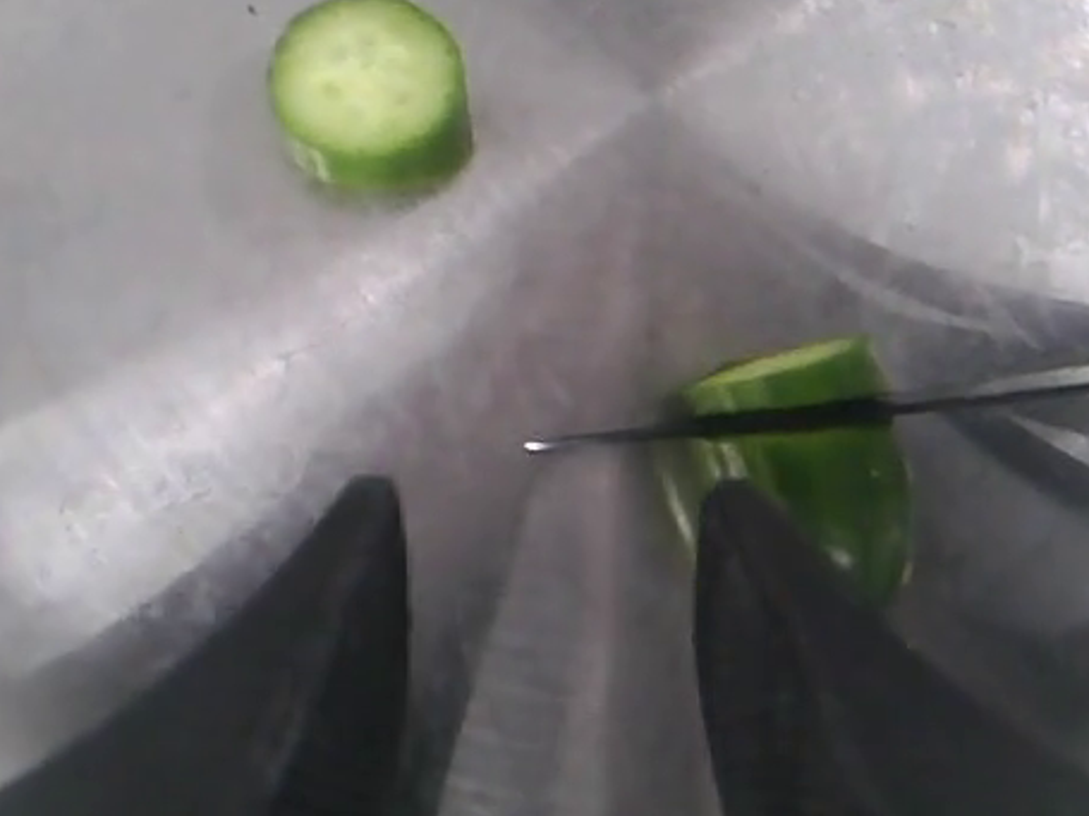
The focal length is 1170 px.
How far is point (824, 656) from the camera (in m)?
0.092
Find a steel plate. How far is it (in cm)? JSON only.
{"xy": [44, 352], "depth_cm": 14.1}
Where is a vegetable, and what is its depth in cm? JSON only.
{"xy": [812, 465], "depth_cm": 14.1}
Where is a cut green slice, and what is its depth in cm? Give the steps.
Location: (369, 87)
Edge pixels: (272, 103), (465, 83)
Size in pixels = √((465 − 272)² + (103 − 83)²) = 194 px
True size ≈ 2.4 cm
Distance from the camera = focal length × true size / size in pixels = 1170 × 2.4 / 194 = 14.5 cm
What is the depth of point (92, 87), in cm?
15.3
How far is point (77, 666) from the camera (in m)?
0.131
